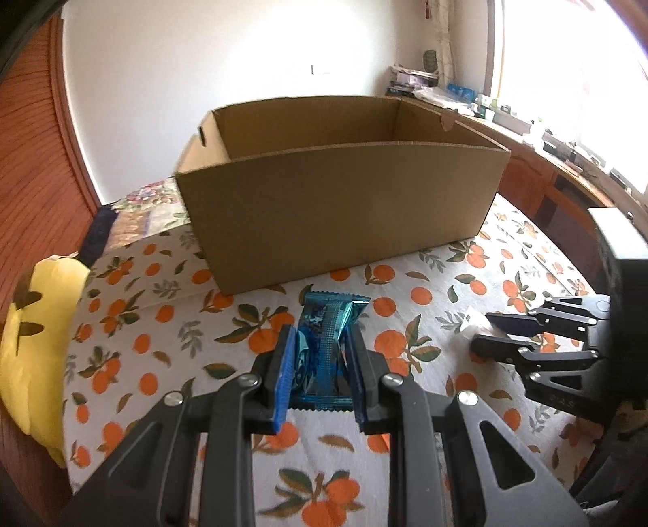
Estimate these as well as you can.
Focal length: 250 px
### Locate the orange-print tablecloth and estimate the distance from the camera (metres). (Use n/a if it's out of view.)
(169, 356), 0.168 meters

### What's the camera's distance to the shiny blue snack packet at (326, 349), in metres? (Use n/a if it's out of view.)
0.109 meters.

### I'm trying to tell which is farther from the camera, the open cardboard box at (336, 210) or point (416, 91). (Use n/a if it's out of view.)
Point (416, 91).

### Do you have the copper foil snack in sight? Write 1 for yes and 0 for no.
0

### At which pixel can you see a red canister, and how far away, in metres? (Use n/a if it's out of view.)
n/a

